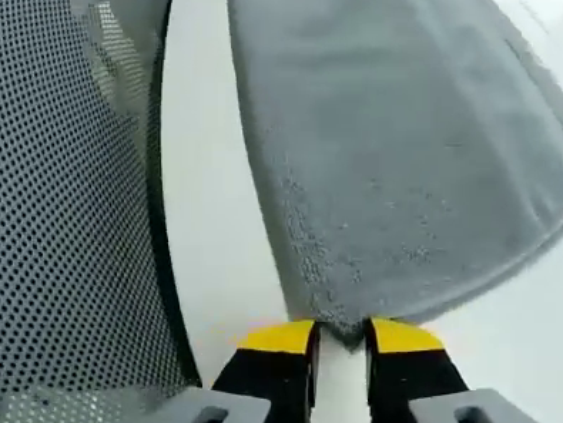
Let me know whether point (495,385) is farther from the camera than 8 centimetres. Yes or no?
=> Yes
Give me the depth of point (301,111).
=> Maybe 16.9 centimetres.
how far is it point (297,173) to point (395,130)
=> Roughly 6.9 centimetres in a straight line.
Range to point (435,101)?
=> Point (435,101) sits about 18.2 centimetres away.
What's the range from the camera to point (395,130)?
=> Point (395,130) sits about 17.0 centimetres away.
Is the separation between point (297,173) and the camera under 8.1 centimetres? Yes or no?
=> No
